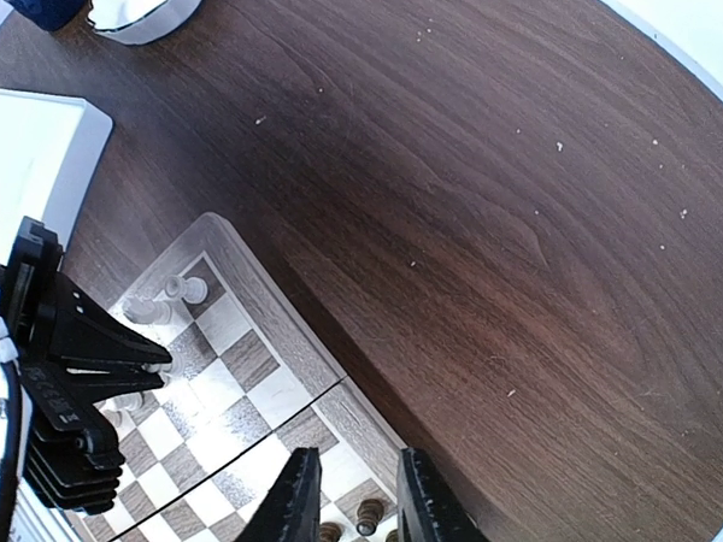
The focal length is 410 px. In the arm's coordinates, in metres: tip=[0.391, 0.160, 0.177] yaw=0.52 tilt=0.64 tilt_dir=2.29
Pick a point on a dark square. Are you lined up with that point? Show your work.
Dark square: at (247, 358)
Going straight down, the gripper lands at: (395, 388)
Gap right in the image ≈ -0.090 m
Gap up in the image ≈ 0.022 m
Image right, in the arm's axes = (cos(yaw), sin(yaw)) = (cos(0.52), sin(0.52)) = (0.868, 0.497)
Image up, in the arm's axes = (-sin(yaw), cos(yaw)) = (-0.497, 0.868)
Move = gap right * image right + gap up * image up = -0.090 * (0.868, 0.497) + 0.022 * (-0.497, 0.868) = (-0.089, -0.026) m
Goal = tip + move = (0.391, 0.160) + (-0.089, -0.026) = (0.302, 0.134) m
Length of the move = sqrt((-0.089)^2 + (-0.026)^2) = 0.093 m
Lined up (within 0.02 m)? 0.093 >= 0.02, so no
